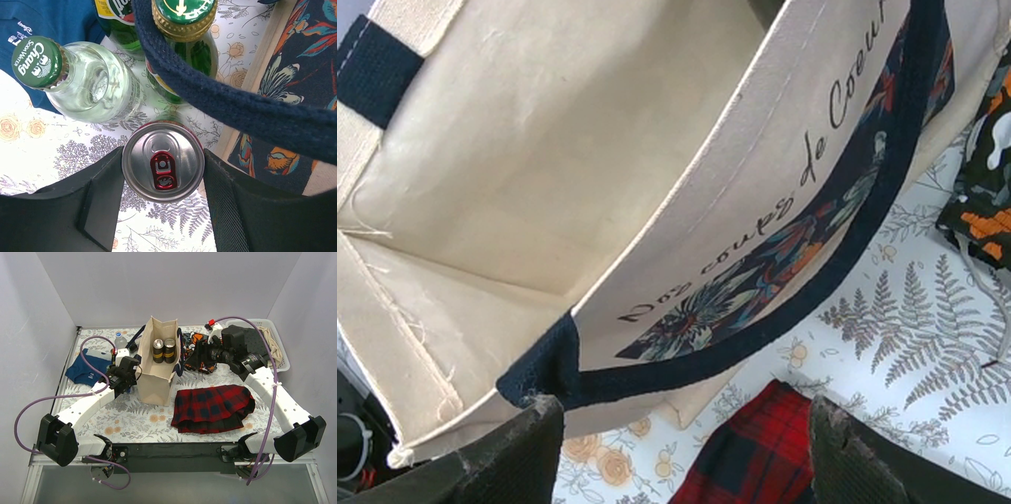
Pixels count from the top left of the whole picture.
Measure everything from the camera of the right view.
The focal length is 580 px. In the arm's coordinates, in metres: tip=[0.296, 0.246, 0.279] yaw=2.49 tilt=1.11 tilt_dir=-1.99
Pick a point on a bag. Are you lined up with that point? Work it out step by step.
Bag: at (570, 178)
Going straight down, the gripper lands at: (857, 428)
Error right in the image: about -0.158 m
Error up in the image: about 0.163 m
Image right, in the arm's axes = (cos(yaw), sin(yaw)) = (cos(2.49), sin(2.49)) = (-0.795, 0.606)
Image up, in the arm's axes = (-sin(yaw), cos(yaw)) = (-0.606, -0.795)
Move = error right * image right + error up * image up = -0.158 * (-0.795, 0.606) + 0.163 * (-0.606, -0.795) = (0.027, -0.225) m
New position = tip + move = (0.296, 0.246) + (0.027, -0.225) = (0.323, 0.021) m
Length of the move = sqrt(0.027^2 + (-0.225)^2) = 0.227 m
Lined up (within 0.02 m)? 0.227 >= 0.02, so no
